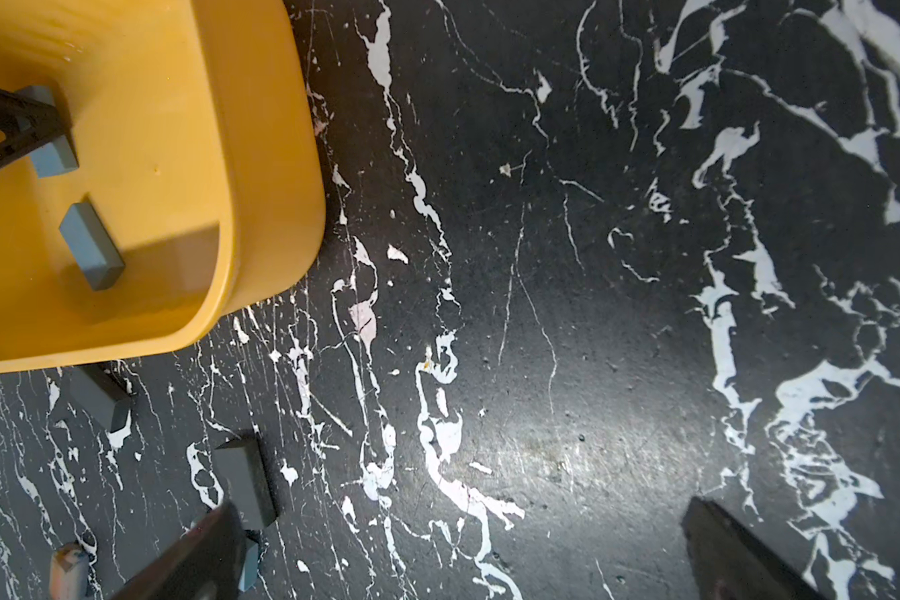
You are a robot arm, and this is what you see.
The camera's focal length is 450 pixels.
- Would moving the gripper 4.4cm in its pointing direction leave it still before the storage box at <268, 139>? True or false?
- True.
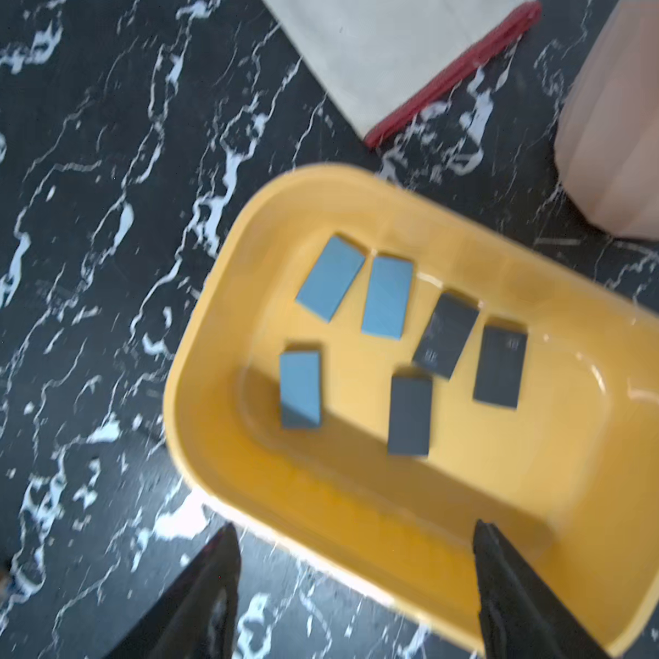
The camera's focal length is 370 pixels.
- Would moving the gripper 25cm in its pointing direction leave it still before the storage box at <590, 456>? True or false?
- False.
